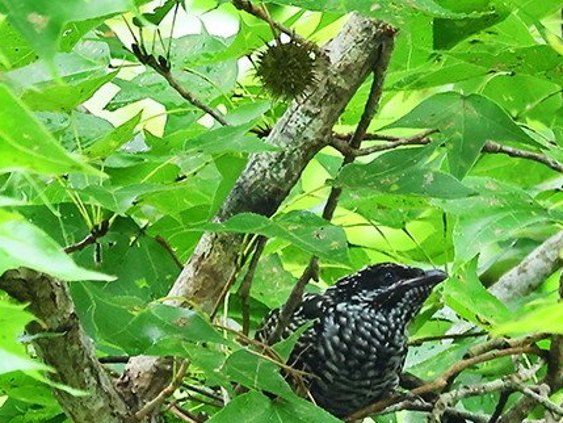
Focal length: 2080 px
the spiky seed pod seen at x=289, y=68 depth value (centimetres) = 101.8
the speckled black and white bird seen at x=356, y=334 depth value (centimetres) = 117.9
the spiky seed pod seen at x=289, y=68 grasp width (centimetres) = 2.9
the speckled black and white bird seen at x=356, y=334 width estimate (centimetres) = 9.6
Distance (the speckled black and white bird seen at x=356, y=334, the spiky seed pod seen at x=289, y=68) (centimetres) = 20.7
